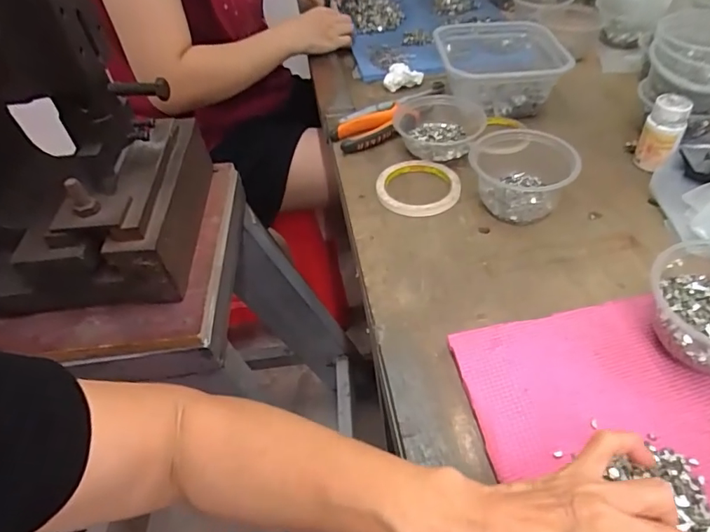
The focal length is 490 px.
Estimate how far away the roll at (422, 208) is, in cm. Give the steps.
Edge pixels: (375, 188), (461, 188)
Actual size: about 10.1 cm
Size in pixels = 461 - 375 = 86 px
Depth = focal length * actual size / size in pixels = 490 * 10.1 / 86 = 57.5 cm
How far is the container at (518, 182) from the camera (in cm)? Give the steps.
Edge pixels: (469, 162), (582, 162)
Actual size: about 12.8 cm
Size in pixels = 582 - 469 = 113 px
Depth = focal length * actual size / size in pixels = 490 * 12.8 / 113 = 55.5 cm
